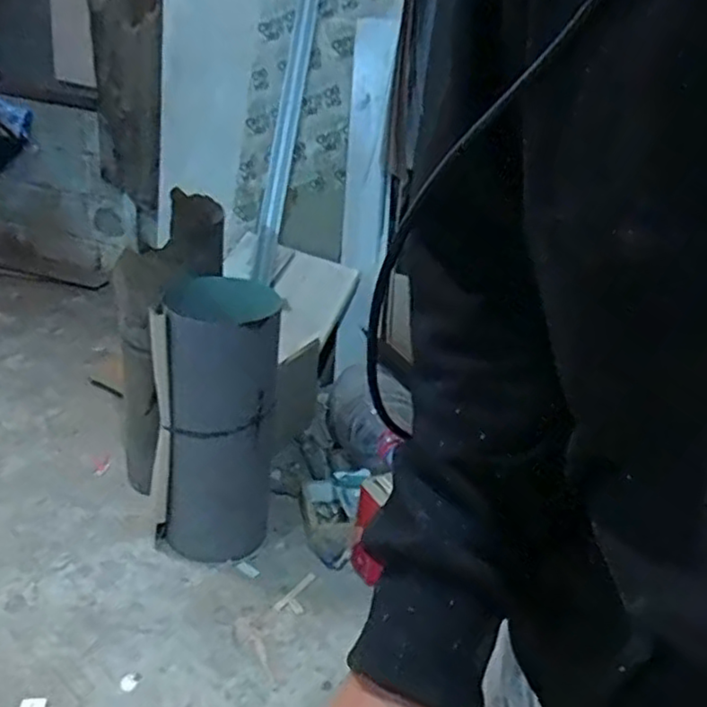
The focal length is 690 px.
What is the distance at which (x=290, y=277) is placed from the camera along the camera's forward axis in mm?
2254

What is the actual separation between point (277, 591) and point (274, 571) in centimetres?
6.5

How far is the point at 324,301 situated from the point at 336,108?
0.663 metres

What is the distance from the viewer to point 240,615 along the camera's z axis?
1.524 meters

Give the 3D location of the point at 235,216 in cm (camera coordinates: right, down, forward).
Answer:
(-40.9, -47.4, 239.7)

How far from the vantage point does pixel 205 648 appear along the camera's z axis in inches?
56.59

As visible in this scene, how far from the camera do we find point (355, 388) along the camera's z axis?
1926mm

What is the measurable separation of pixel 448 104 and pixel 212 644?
1.559m

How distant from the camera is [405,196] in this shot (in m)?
2.082

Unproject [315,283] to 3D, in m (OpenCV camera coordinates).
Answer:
(-0.123, -0.225, 2.236)

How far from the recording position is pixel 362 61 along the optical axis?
2241 millimetres

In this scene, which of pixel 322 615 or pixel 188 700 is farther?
pixel 322 615

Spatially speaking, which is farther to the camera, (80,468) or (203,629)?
(80,468)

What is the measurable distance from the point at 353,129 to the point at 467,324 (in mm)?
1972

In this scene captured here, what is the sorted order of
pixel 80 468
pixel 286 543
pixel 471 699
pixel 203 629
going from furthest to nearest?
1. pixel 80 468
2. pixel 286 543
3. pixel 203 629
4. pixel 471 699

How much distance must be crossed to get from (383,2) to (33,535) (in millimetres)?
1872

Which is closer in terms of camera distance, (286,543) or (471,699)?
(471,699)

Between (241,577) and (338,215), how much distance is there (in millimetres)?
1247

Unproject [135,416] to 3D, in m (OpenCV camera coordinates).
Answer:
(-0.602, 0.174, 1.905)

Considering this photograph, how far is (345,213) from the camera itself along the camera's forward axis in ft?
7.511

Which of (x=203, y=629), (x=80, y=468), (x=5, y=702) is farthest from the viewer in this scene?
(x=80, y=468)

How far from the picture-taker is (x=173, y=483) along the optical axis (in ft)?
5.191

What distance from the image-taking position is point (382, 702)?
34.1 centimetres
